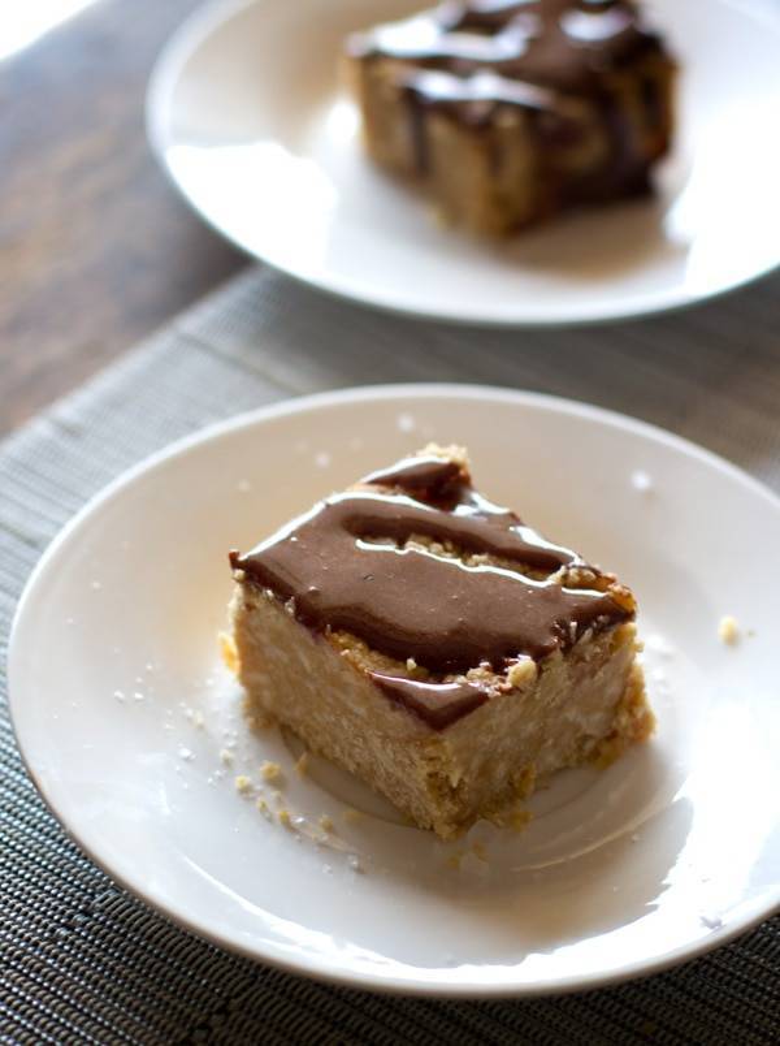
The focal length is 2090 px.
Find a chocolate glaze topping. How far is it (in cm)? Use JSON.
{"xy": [429, 582], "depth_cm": 36.5}
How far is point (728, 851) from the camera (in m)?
0.35
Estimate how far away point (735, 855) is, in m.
0.35
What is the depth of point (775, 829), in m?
0.35
